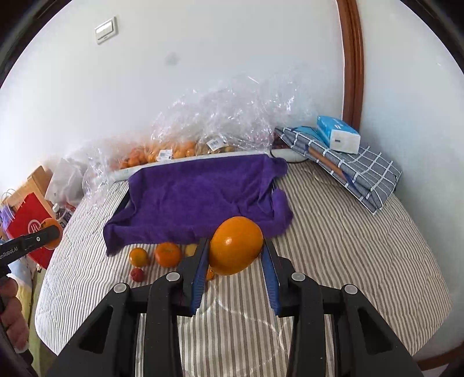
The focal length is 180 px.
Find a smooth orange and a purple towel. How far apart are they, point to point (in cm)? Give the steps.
Smooth orange: at (235, 244), depth ≈ 10.0 cm
Purple towel: at (179, 202), depth ≈ 35.9 cm
Offset in the image plane ≈ 11.7 cm
Depth offset = 35.9 - 10.0 = 25.9 cm
Total distance = √(offset in the image plane² + depth offset²) = √(11.7² + 25.9²) = 28.4 cm
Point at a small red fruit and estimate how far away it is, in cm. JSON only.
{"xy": [137, 275], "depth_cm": 22.8}
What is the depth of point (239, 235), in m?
0.102
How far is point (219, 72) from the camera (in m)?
0.440
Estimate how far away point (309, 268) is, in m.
0.228
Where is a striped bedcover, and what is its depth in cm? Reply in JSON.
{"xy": [334, 241], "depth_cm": 25.3}
